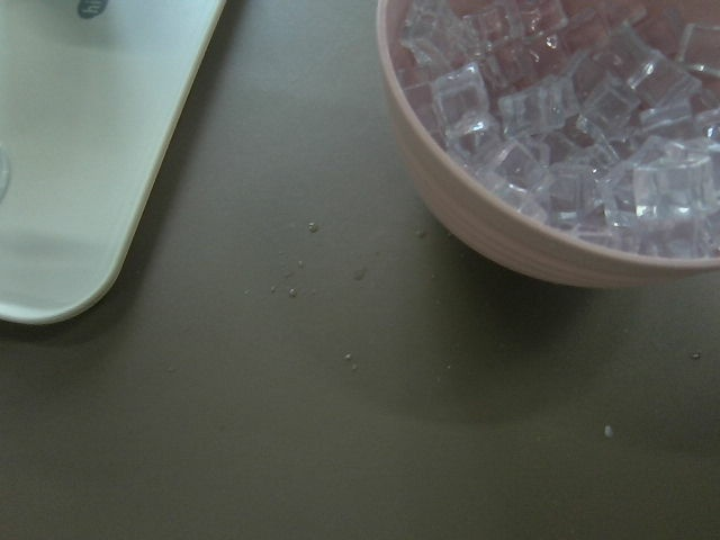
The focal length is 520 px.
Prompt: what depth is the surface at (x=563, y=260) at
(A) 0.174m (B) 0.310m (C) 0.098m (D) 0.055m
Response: A

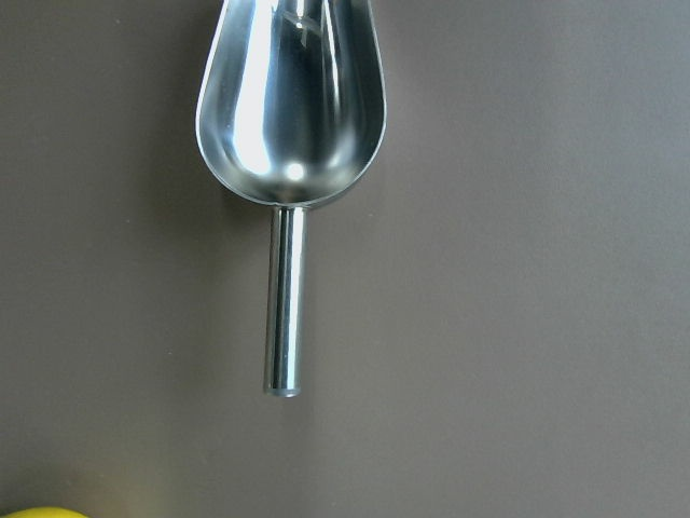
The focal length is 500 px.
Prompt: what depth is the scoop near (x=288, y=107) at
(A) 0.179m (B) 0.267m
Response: B

